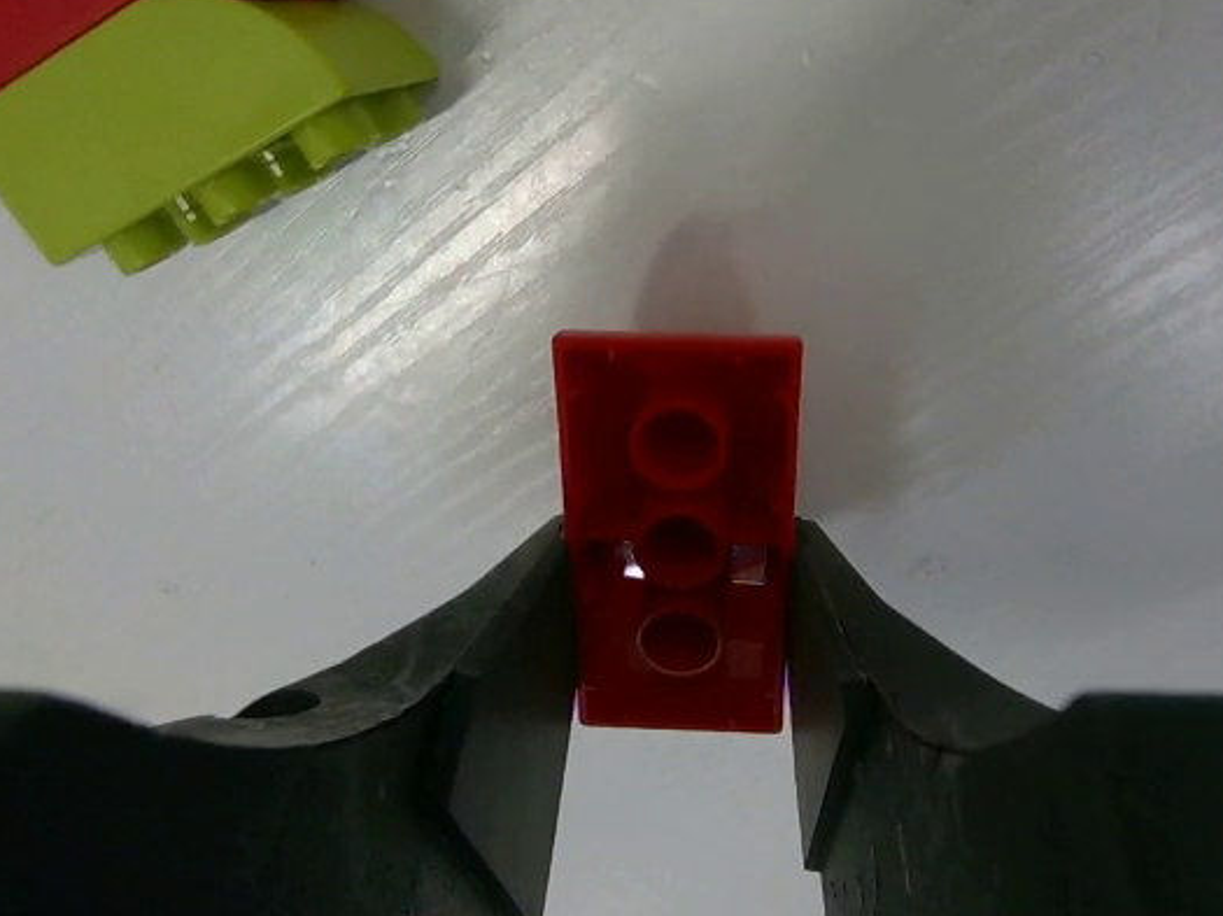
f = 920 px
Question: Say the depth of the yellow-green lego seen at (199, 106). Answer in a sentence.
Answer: The yellow-green lego seen at (199, 106) has a depth from the camera of 0.106 m.

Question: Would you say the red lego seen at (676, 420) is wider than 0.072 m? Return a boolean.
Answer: False

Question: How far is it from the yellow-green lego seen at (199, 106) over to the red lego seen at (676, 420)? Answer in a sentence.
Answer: From the yellow-green lego seen at (199, 106) to the red lego seen at (676, 420) it is 0.069 m.

